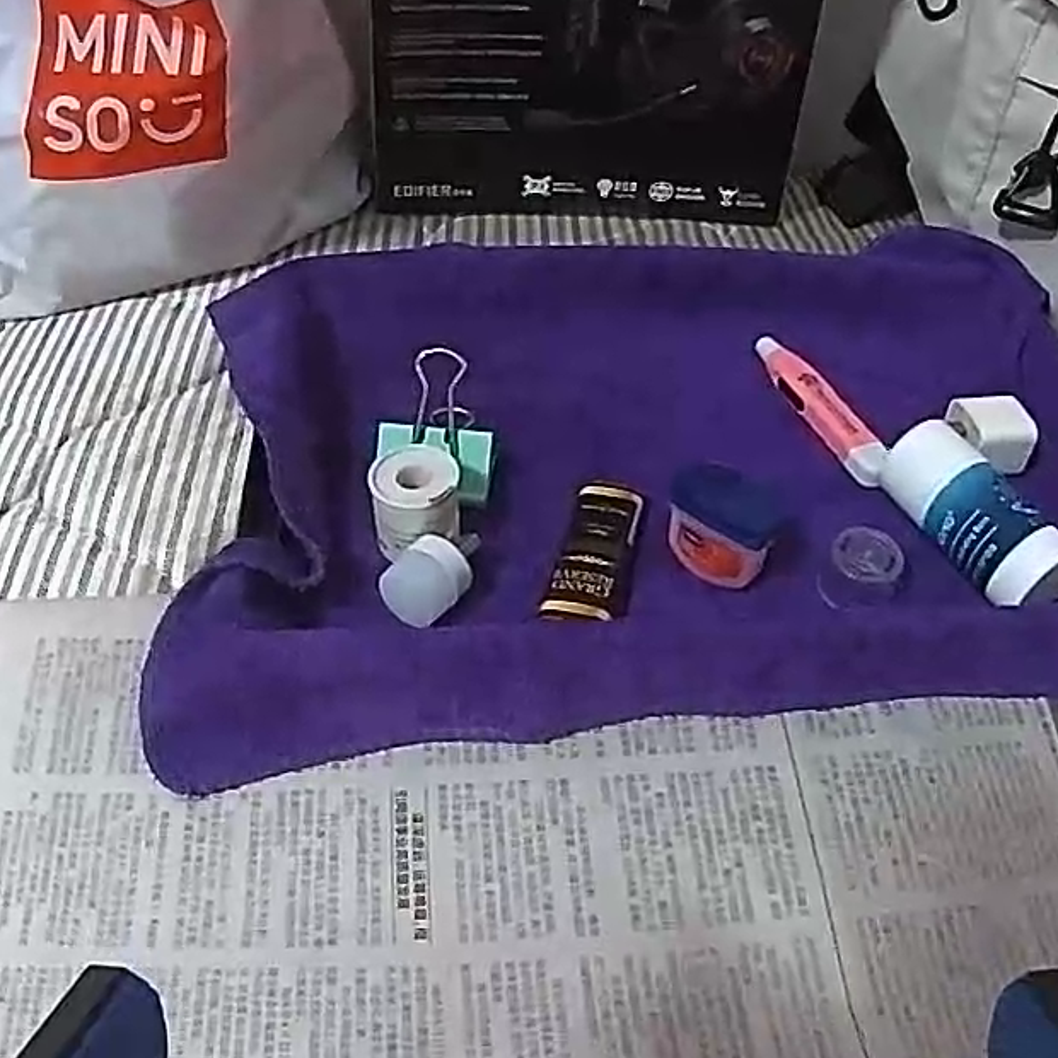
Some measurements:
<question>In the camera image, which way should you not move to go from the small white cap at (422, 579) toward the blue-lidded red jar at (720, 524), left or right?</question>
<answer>left</answer>
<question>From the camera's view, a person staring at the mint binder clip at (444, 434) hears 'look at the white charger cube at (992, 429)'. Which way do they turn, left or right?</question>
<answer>right</answer>
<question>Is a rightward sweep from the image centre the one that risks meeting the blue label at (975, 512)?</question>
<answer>yes</answer>
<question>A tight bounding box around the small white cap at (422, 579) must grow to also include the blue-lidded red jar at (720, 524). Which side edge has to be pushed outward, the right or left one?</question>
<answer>right</answer>
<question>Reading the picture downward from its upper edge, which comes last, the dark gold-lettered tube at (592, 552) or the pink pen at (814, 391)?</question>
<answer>the dark gold-lettered tube</answer>
